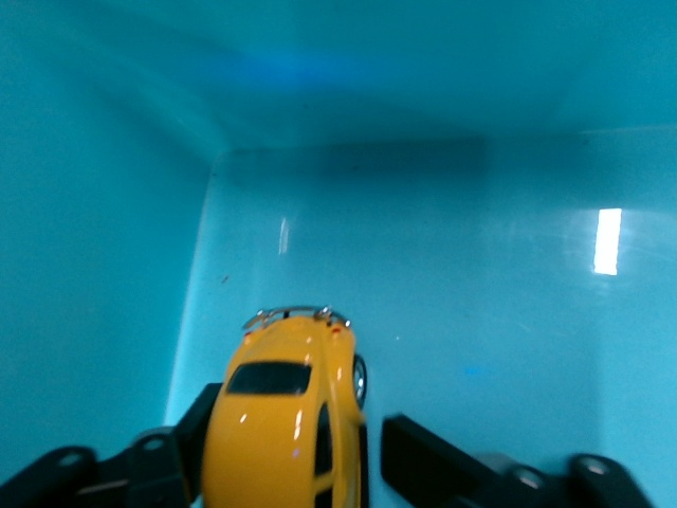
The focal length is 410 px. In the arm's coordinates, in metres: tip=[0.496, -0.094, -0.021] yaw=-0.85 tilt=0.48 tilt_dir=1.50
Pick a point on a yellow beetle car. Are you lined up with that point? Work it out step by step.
Yellow beetle car: at (286, 443)
Where the gripper would land: (314, 404)
Gap right in the image ≈ 0.021 m, after correcting for the viewing angle (in raw pixels, the point is left of the landing spot)
Gap up in the image ≈ 0.000 m
Image right, in the arm's axes = (cos(yaw), sin(yaw)) = (cos(-0.85), sin(-0.85)) = (0.660, -0.751)
Image up, in the arm's axes = (-sin(yaw), cos(yaw)) = (0.751, 0.660)
Move = gap right × image right + gap up × image up = 0.021 × (0.660, -0.751) + 0.000 × (0.751, 0.660) = (0.014, -0.016) m
Goal = tip + move = (0.496, -0.094) + (0.014, -0.016) = (0.510, -0.110) m
Distance to move = √(0.014² + (-0.016)²) = 0.021 m
Lined up (within 0.02 m)? 0.021 ≥ 0.02, so no
